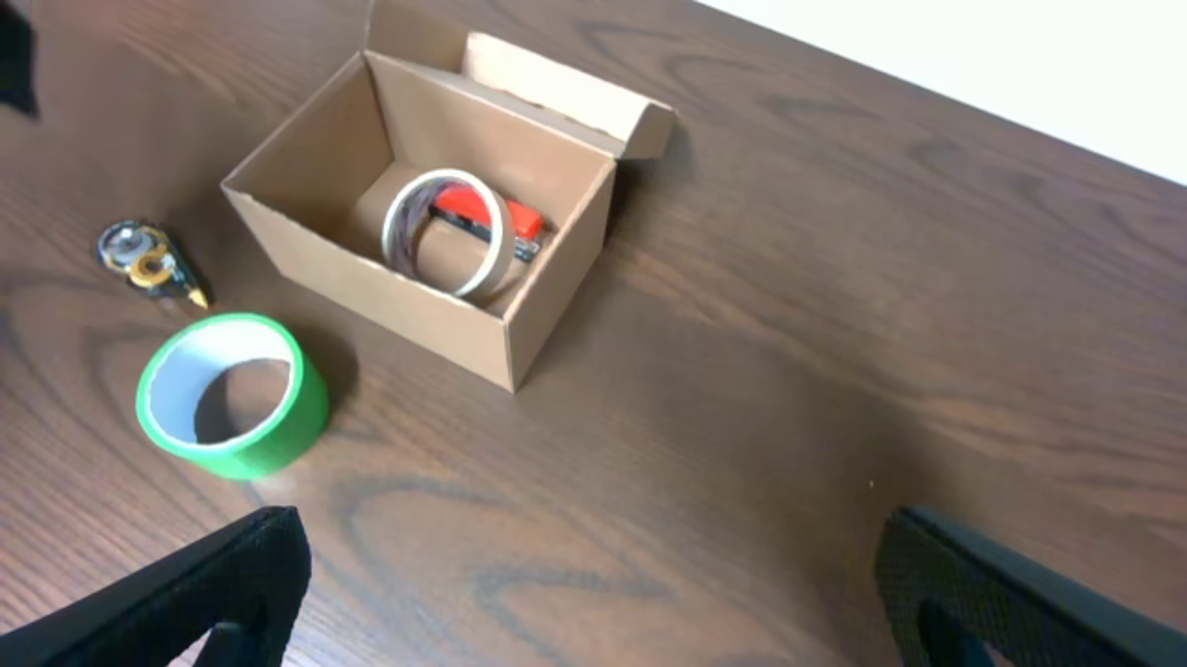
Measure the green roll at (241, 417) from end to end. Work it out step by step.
Real span ≈ 10.0 cm
Edges: (180, 330), (278, 469)
Span in the image = √((278 - 180)² + (469 - 330)²) = 170 px
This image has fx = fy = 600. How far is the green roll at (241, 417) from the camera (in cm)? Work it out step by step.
Depth = focal length × real span / span in the image = 600 × 10.0 / 170 = 35.3 cm
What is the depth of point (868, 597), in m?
0.356
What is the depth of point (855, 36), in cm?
57.2
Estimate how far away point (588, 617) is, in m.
0.341
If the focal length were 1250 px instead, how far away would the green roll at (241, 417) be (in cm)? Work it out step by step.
Depth = focal length × real span / span in the image = 1250 × 10.0 / 170 = 73.5 cm
